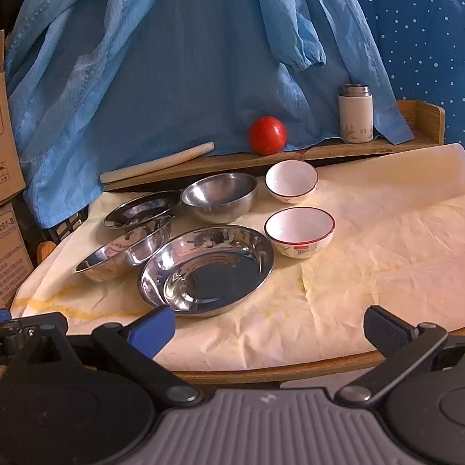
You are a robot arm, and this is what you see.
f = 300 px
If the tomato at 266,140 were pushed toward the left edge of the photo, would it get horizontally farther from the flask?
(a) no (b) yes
b
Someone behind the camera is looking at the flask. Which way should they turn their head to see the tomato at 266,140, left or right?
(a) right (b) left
b
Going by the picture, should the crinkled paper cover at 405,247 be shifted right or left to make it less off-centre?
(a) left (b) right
a
